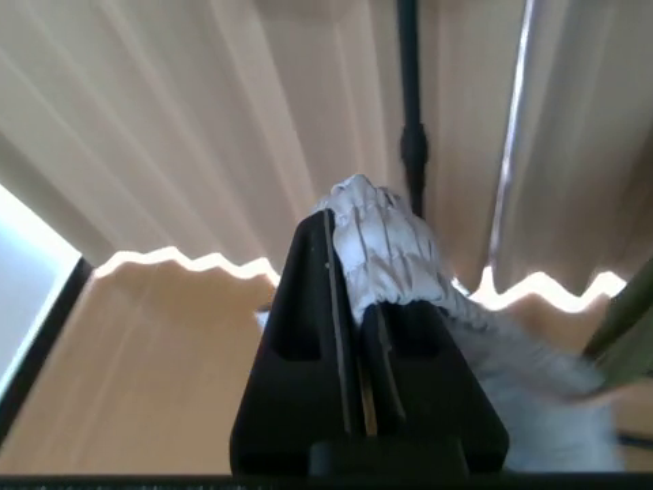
- How far does the camera sit from point column 18, row 158?
[A] 41 inches
[B] 21 inches
[C] 29 inches
- A
- What distance is point column 249, row 252 from the camera at?
[A] 24 inches
[B] 48 inches
- B
- Could you tell me how far apart point column 444, row 222 and point column 117, row 52 really are?
[A] 8 inches
[B] 5 inches
[C] 15 inches
[D] 26 inches
- D
- What's the z-distance of point column 117, row 52 from the camera?
[A] 15 inches
[B] 52 inches
[C] 99 inches
[D] 28 inches
- D
- Tell me how far it is between point column 249, row 252 and point column 321, row 25.
[A] 29 inches
[B] 18 inches
- A
- Report the depth difference of point column 178, row 112 with respect to point column 321, row 25.
[A] 15 inches
[B] 8 inches
- B
- Give me the direct distance from point column 18, row 158 to point column 178, row 112.
[A] 8 inches
[B] 5 inches
[C] 13 inches
[D] 21 inches
- D
